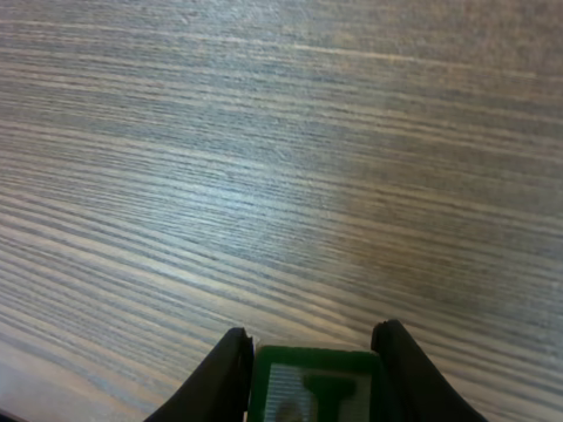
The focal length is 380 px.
Measured point to point, the surface at (1, 104) and the surface at (38, 84) are 2.3 centimeters apart.
The camera's distance to the surface at (38, 84) comes out to 13.9 centimeters.
The distance from the camera to the surface at (1, 104) exceeds that to the surface at (326, 47) by 5.5 centimeters.
Comparing the surface at (80, 142) and the surface at (511, 325), the smaller distance from the camera belongs to the surface at (511, 325).
